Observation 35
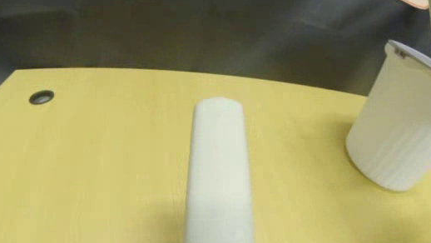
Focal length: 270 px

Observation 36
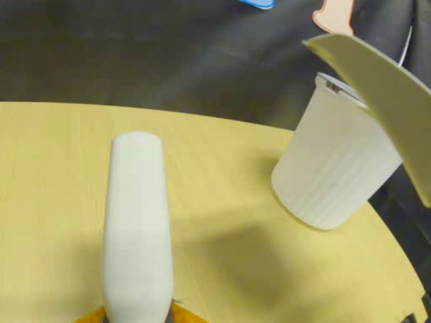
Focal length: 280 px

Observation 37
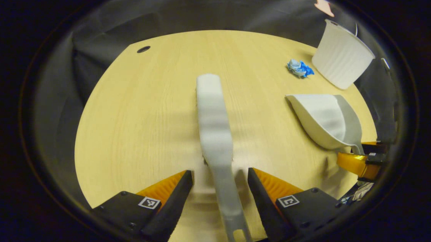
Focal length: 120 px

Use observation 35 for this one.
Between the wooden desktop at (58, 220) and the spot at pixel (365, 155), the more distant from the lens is the spot at pixel (365, 155).
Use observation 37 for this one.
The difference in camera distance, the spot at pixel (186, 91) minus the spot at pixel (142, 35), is -15.0 centimetres.
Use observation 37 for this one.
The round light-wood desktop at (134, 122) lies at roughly 20.4 centimetres from the camera.
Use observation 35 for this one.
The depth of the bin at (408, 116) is 36.2 centimetres.
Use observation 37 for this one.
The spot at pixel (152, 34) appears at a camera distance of 40.2 centimetres.
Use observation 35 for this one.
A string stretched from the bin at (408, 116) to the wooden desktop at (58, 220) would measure 54.9 centimetres.
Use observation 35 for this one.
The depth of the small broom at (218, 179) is 13.7 centimetres.
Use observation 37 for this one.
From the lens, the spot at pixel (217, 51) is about 31.3 centimetres away.
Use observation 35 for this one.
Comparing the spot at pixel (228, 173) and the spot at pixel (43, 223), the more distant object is the spot at pixel (43, 223).
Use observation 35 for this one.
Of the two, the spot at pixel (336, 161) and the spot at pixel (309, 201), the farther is the spot at pixel (336, 161).
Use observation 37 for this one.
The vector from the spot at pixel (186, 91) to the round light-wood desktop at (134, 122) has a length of 12.9 centimetres.
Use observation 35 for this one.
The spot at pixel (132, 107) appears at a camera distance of 50.4 centimetres.
